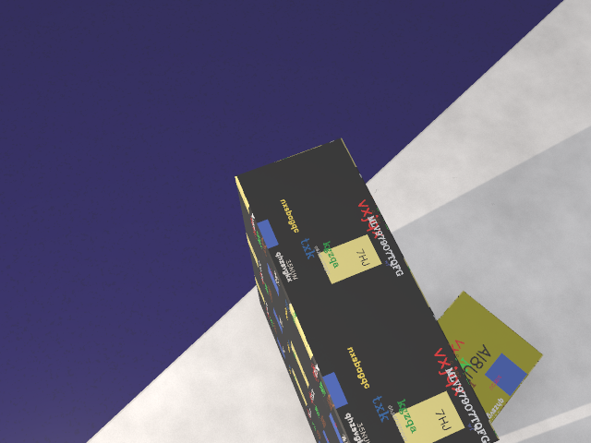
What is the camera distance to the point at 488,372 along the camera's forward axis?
44.5 centimetres

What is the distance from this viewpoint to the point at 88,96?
139.1 cm

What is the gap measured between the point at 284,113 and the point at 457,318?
0.975m

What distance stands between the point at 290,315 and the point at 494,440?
4.06 inches

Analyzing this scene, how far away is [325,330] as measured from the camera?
0.266 m

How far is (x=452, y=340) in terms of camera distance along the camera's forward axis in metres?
0.455

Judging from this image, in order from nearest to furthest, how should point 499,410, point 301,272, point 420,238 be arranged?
point 301,272 < point 499,410 < point 420,238

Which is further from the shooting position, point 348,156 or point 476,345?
point 476,345

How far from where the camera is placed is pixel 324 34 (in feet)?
4.804

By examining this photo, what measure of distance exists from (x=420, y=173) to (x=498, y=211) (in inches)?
3.00

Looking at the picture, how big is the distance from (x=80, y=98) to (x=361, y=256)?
126.4 centimetres

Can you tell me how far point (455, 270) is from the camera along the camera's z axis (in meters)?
0.509

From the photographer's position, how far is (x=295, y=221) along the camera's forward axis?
11.33 inches

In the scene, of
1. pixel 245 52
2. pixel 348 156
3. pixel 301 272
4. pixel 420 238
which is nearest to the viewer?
pixel 301 272

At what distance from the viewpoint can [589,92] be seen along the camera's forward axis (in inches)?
22.99

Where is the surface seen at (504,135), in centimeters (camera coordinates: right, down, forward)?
(19.6, -8.1, 56.4)

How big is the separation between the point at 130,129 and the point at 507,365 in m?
1.095

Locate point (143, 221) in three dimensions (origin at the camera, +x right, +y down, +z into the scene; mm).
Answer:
(-318, -1, 1259)

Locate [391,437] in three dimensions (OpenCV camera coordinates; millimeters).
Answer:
(40, 89, 247)

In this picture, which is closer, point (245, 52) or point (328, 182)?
point (328, 182)

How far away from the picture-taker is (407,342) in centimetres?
26.3

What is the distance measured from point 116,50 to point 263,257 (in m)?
1.283

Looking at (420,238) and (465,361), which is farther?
(420,238)
